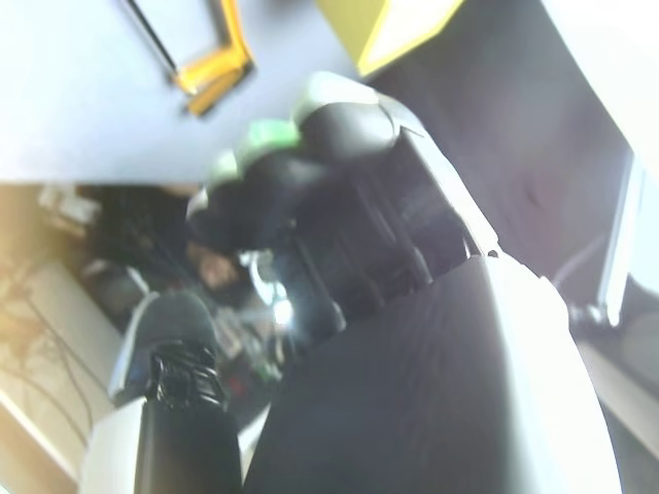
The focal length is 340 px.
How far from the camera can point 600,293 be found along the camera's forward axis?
453 mm

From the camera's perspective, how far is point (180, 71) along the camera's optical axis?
0.327m

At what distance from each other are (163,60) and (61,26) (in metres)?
0.095

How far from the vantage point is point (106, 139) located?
0.358m

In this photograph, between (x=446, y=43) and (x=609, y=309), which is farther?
(x=446, y=43)

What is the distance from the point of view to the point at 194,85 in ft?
1.154

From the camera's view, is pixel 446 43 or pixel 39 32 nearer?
pixel 39 32

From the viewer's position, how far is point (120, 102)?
1.042 ft

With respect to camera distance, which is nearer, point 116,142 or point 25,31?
point 25,31

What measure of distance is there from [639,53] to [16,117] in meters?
0.583

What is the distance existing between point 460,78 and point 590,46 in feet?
1.070

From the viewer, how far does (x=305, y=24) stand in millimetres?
386

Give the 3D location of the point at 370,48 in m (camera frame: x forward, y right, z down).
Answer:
(0.281, 0.015, -0.178)

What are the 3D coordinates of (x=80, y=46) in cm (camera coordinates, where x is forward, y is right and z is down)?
(23.4, -19.3, -15.4)

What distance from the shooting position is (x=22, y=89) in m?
0.234

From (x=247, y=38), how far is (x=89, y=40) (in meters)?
0.154

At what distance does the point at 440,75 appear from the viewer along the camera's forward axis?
2.331 ft

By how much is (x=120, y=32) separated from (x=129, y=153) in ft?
0.671

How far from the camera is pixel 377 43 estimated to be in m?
0.277

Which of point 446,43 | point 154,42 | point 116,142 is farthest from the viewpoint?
point 446,43

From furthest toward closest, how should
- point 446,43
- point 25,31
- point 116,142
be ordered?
1. point 446,43
2. point 116,142
3. point 25,31

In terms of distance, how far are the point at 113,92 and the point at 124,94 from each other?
0.49 inches

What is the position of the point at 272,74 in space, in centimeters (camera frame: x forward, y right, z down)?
(45.1, -10.7, -25.1)
